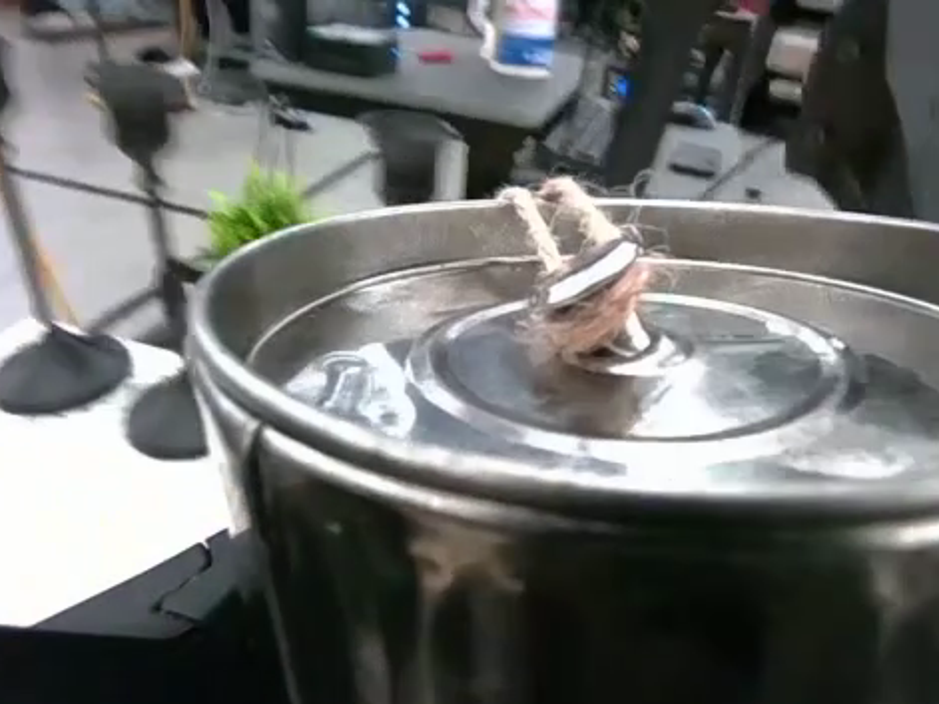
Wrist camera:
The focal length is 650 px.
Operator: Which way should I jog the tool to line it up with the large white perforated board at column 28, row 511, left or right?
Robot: left
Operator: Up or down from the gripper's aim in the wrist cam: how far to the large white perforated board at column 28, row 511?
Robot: 9.6 centimetres down
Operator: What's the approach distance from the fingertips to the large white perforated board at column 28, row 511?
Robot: 13.8 centimetres
